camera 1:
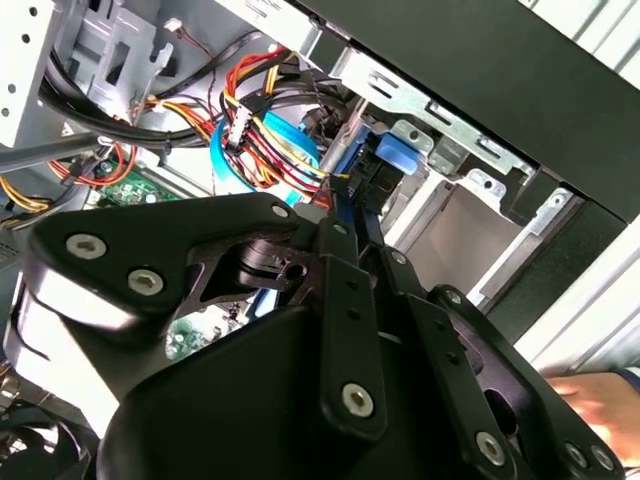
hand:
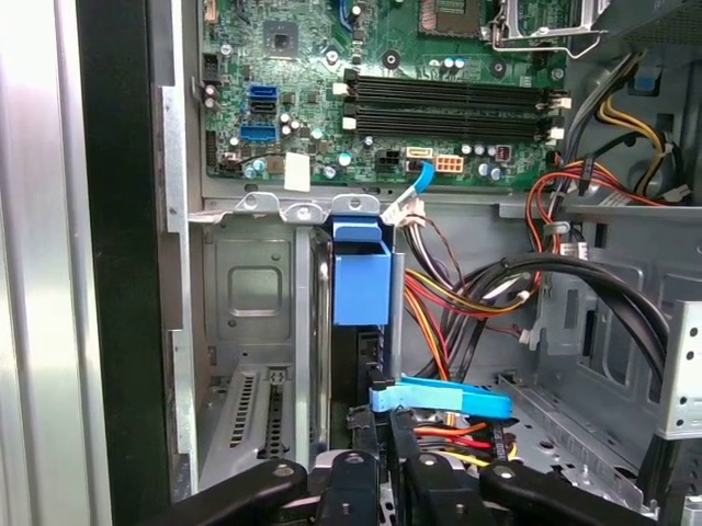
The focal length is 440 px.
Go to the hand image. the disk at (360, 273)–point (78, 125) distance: 24 centimetres
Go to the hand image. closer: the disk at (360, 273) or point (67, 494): the disk at (360, 273)
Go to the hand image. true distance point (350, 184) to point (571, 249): 16 centimetres
